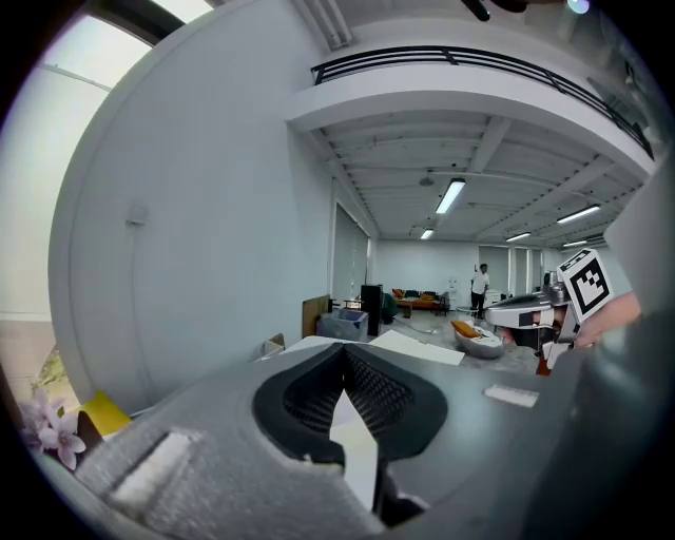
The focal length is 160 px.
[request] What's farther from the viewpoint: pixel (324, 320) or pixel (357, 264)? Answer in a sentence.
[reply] Comparing pixel (357, 264) and pixel (324, 320), the more distant object is pixel (357, 264).
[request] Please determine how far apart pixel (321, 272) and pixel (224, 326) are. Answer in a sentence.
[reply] In the real scene, pixel (321, 272) and pixel (224, 326) are separated by 4.3ft, point to point.
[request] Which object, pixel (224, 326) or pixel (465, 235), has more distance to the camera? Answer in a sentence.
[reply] When pixel (224, 326) and pixel (465, 235) are compared by camera distance, the farther is pixel (465, 235).
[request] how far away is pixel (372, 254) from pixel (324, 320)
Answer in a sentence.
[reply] The distance of pixel (324, 320) from pixel (372, 254) is about 11.6ft.
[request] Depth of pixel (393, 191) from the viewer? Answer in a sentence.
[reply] From the viewpoint of this photo, pixel (393, 191) is 9.2ft away.
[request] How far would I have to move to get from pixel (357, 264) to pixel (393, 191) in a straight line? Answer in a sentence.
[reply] The vector from pixel (357, 264) to pixel (393, 191) has a length of 6.6ft.
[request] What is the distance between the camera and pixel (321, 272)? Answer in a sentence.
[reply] Pixel (321, 272) lies at roughly 6.5ft from the camera.
